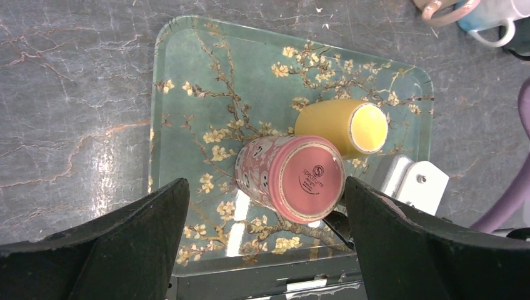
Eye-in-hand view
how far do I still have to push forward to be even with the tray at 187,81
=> 18.8 cm.
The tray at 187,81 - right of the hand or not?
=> No.
